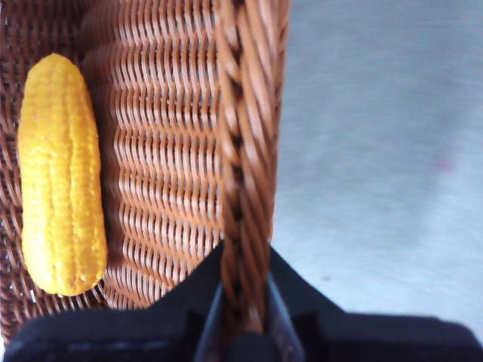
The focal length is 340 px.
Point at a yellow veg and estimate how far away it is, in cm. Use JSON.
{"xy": [64, 248], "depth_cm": 19.8}
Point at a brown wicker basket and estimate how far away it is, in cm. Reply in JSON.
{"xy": [183, 75], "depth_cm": 17.3}
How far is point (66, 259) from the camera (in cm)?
19.8
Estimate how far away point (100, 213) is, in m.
0.21
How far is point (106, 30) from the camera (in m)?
0.20
